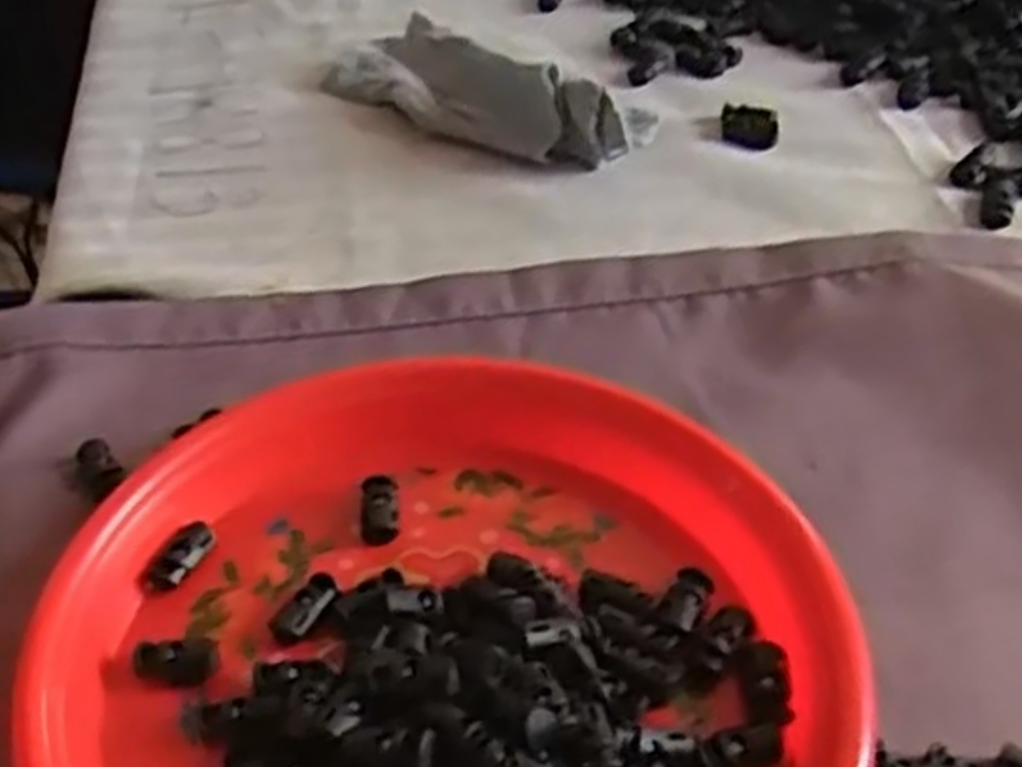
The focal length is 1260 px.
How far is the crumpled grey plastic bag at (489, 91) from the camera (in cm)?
66.1
